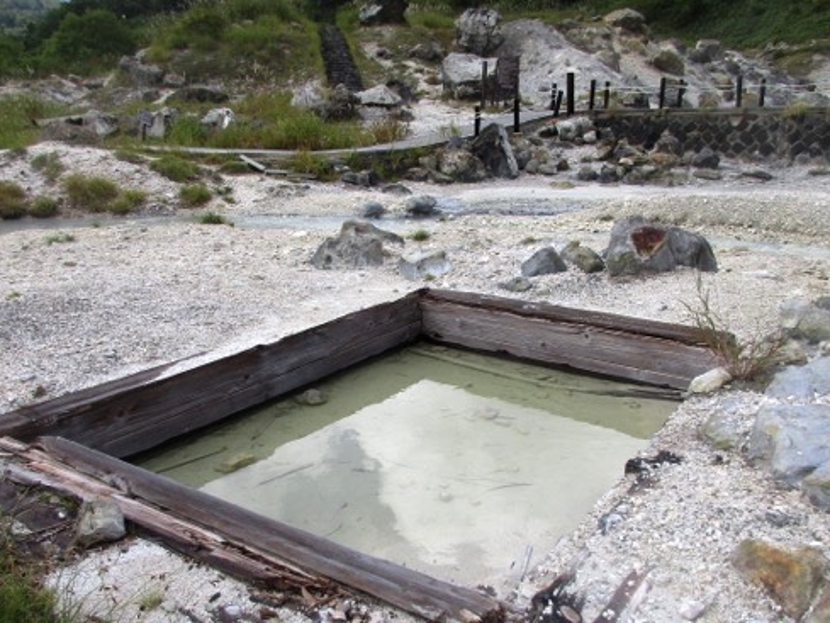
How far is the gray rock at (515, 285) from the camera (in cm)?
669.1
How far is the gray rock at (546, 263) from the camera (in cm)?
693.0
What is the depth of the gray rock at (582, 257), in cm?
700.0
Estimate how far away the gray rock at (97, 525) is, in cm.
318.1
